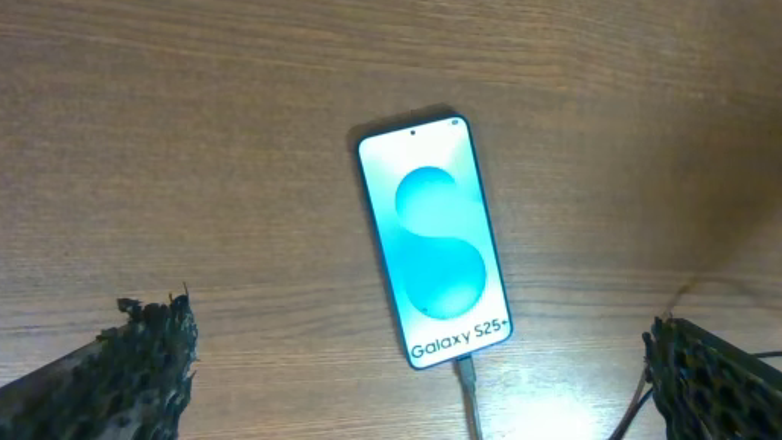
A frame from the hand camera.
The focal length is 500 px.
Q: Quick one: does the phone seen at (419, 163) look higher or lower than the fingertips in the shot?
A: Higher.
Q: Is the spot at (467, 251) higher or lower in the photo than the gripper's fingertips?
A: Higher.
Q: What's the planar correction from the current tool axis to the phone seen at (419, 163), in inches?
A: Left by 0.3 in, down by 2.6 in.
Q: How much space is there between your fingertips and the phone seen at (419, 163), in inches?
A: Roughly 8.8 in.
